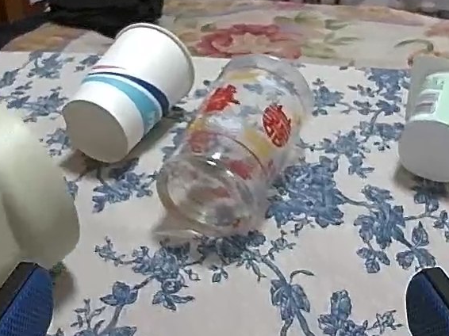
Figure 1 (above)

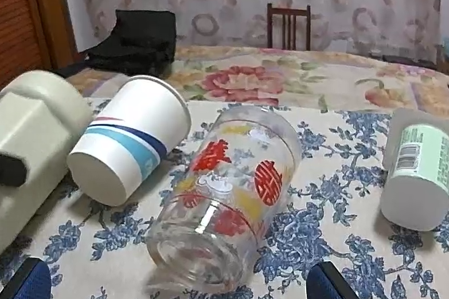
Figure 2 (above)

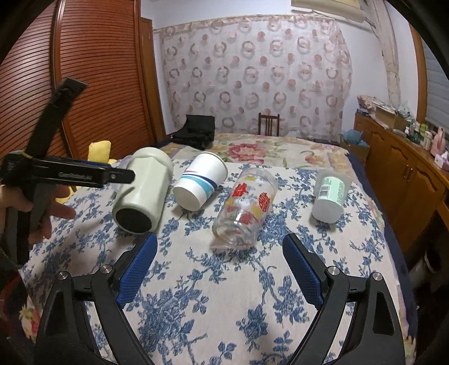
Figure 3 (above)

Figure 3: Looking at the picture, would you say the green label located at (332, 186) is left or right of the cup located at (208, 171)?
right
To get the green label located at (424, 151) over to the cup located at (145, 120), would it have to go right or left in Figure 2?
left
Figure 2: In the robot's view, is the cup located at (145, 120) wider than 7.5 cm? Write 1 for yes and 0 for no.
0
